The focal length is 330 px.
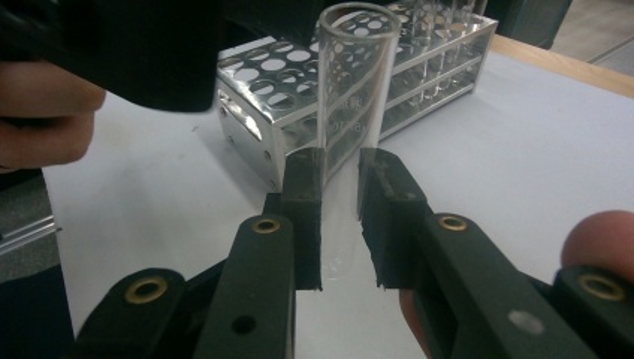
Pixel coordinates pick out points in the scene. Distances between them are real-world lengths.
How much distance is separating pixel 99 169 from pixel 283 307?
298 mm

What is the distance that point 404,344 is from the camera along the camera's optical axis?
17.3cm

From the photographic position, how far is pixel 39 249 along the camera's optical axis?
1037 mm

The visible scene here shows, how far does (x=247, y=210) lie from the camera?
0.244 meters

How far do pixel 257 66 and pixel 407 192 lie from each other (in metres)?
0.203

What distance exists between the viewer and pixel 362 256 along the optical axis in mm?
212

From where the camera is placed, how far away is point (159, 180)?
0.889 ft

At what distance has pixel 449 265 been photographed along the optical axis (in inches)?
2.41

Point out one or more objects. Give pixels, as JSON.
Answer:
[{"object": "tube", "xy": [352, 97]}]

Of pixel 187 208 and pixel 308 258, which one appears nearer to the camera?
pixel 308 258

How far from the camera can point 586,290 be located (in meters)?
0.057

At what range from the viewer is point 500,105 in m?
0.326

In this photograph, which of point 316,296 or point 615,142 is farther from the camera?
point 615,142

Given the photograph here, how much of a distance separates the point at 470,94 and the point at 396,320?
10.16 inches

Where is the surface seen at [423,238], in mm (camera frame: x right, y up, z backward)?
(24, -13, -73)

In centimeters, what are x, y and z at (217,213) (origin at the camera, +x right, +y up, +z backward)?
(-7.4, -2.5, -24.3)

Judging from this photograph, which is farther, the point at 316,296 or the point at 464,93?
the point at 464,93

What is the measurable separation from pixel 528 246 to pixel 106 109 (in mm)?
408
